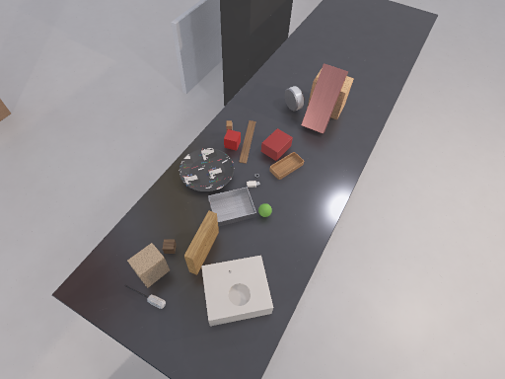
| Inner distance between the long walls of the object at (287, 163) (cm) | 4.8 |
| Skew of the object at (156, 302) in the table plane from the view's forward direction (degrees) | 68 |
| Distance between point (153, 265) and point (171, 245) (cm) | 10.3 |
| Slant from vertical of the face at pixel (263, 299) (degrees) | 90 |
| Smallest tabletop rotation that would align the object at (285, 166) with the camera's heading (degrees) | 49 |
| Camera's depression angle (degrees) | 56 |
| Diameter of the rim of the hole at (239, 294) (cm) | 5.5 |
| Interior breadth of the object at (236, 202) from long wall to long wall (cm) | 9.2 |
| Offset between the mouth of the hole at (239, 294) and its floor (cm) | 1.2 |
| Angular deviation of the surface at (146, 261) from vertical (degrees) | 90 |
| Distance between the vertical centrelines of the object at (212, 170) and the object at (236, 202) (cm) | 16.0 |
